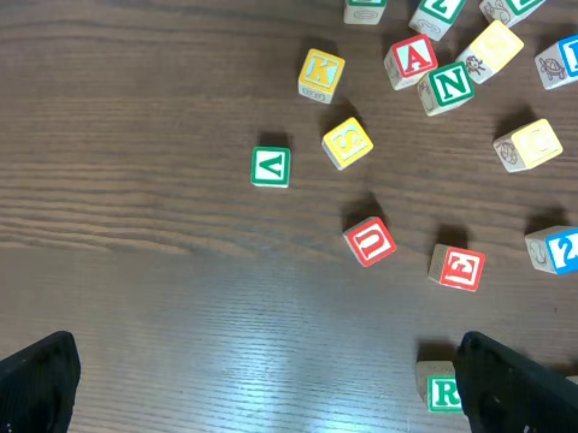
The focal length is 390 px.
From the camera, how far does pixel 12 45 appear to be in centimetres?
35.5

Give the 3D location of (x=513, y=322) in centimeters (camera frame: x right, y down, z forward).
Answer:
(19.0, 9.1, 34.4)

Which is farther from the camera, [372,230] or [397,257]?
[397,257]

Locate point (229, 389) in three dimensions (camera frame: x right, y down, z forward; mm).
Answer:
(-54, 156, 350)

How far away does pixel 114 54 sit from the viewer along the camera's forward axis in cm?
35.2

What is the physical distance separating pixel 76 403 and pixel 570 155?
49.2 cm

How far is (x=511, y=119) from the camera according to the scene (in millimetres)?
343

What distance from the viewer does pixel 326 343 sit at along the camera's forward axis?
34.8cm

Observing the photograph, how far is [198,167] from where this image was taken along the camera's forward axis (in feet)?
1.15

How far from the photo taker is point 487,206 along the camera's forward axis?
1.128 feet

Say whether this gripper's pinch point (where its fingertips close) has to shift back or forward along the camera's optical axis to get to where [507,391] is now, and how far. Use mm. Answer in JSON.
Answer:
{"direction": "back", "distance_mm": 19}

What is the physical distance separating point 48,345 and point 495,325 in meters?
0.35

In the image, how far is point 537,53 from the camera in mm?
342

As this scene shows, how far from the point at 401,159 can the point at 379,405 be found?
0.710 ft

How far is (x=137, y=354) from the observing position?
35.2cm

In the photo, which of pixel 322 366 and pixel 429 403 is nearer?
pixel 429 403

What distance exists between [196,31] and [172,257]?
0.21m

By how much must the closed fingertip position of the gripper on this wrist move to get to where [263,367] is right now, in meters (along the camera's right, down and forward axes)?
(-0.016, 0.102, 0.254)

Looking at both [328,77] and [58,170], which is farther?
[58,170]

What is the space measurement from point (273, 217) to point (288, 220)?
0.01 meters

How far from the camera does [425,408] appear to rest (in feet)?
1.14

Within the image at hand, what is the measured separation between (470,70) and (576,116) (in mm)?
98

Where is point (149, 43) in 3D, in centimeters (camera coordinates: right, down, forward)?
(-12.8, -15.9, 35.1)

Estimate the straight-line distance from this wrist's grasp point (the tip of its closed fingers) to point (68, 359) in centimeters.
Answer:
4.6

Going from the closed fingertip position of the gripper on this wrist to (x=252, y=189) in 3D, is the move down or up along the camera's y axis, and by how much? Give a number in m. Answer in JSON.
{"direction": "up", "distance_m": 0.058}
